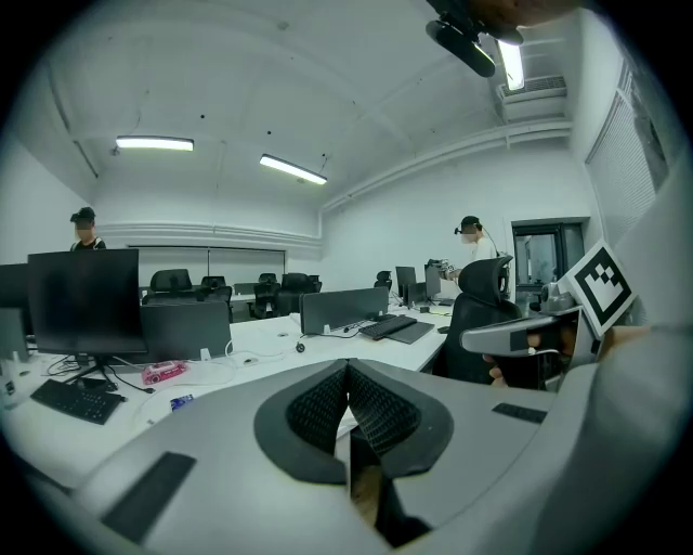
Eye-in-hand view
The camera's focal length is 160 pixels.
From where this photo was taken, how far away is the spot at pixel (308, 292)?
Options: 2 ft | 6 ft | 4 ft

6 ft

How much farther from the viewer is the spot at pixel (348, 223) than the spot at pixel (453, 236)?
Options: 5 ft | 10 ft | 3 ft | 1 ft

5 ft

If I'm looking through this camera, how far away is the spot at pixel (345, 255)?
Options: 12 ft | 26 ft

12 ft

Give me the range from the camera to the spot at pixel (279, 272).
Options: 13 ft | 27 ft

13 ft

What depth would a depth sensor at the camera report for the spot at pixel (430, 254)?
Options: 8 ft | 12 ft | 5 ft | 3 ft

8 ft

I'd like the distance from the camera to the spot at pixel (471, 190).
Options: 6 ft | 4 ft

6 ft

